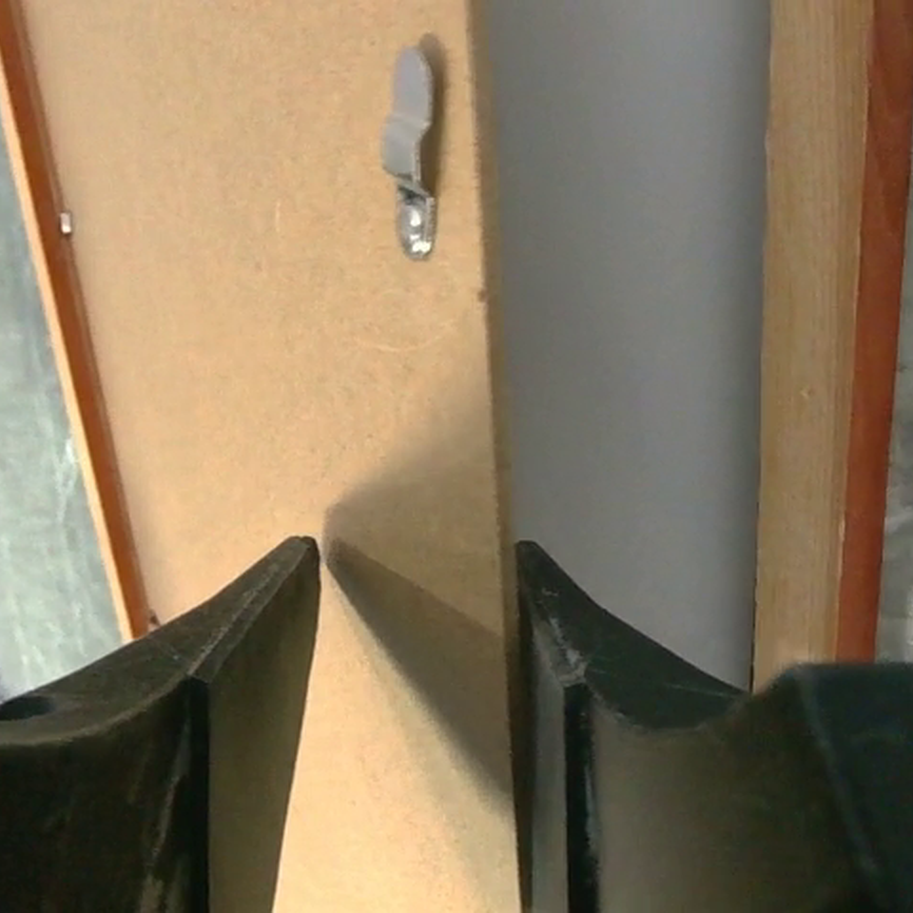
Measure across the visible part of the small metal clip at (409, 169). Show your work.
Real size ≈ 2.6 cm
Opposite edges: (405, 50), (412, 257)
Size in pixels = √((412 − 405)² + (257 − 50)²) = 207 px
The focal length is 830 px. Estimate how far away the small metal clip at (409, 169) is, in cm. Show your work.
Distance from the camera = focal length × real size ÷ size in pixels = 830 × 2.6 ÷ 207 = 10.4 cm
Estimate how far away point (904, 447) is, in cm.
13.6
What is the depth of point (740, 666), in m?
0.17
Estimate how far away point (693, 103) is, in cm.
14.5
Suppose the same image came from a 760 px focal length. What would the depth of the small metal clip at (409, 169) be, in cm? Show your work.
Distance from the camera = focal length × real size ÷ size in pixels = 760 × 2.6 ÷ 207 = 9.5 cm
